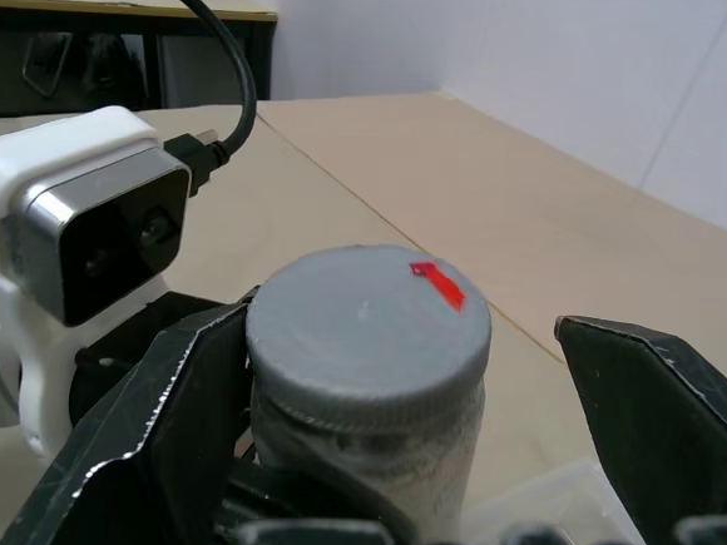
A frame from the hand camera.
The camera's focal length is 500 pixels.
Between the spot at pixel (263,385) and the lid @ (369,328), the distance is 0.021 meters.
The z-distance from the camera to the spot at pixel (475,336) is 0.093 meters.
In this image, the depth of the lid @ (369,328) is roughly 0.092 meters.
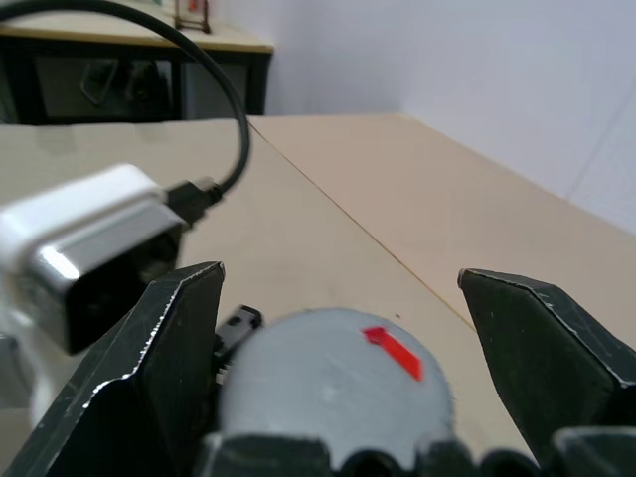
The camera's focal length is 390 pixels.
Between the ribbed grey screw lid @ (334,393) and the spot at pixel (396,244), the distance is 0.369 meters.
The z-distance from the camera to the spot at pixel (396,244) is 0.441 meters.
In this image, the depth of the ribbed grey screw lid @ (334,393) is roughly 0.084 meters.
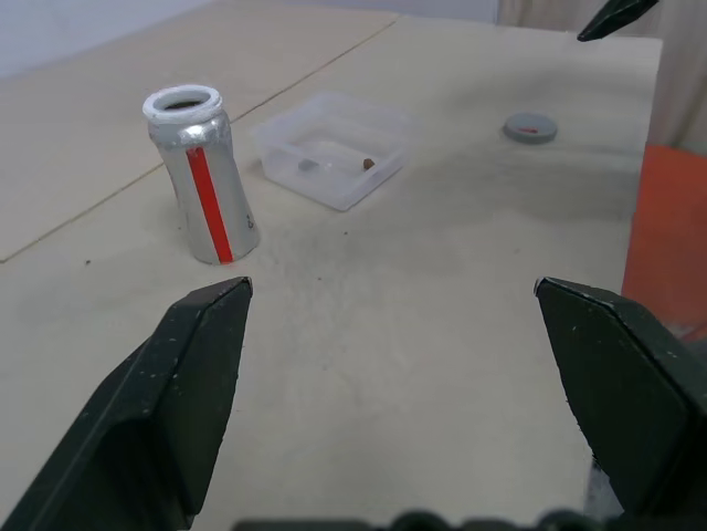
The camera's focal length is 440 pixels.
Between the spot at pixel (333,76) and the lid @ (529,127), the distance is 0.247 meters.
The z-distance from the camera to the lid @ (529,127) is 0.414 meters.
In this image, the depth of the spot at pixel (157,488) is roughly 0.063 meters.
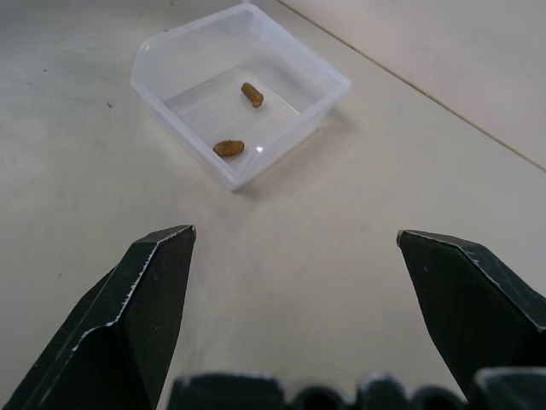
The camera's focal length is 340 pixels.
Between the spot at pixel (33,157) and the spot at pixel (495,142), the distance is 0.376 meters.
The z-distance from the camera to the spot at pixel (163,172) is 0.217 meters.
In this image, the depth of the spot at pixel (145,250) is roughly 0.073 meters.
